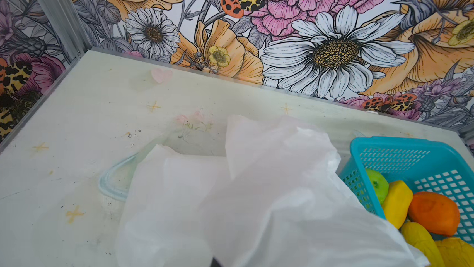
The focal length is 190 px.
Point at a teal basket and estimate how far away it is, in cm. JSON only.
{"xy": [423, 163], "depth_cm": 41.9}
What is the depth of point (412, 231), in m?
0.35
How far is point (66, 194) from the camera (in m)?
0.30
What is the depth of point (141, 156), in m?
0.36
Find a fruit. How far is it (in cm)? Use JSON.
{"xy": [432, 211], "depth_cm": 35.8}
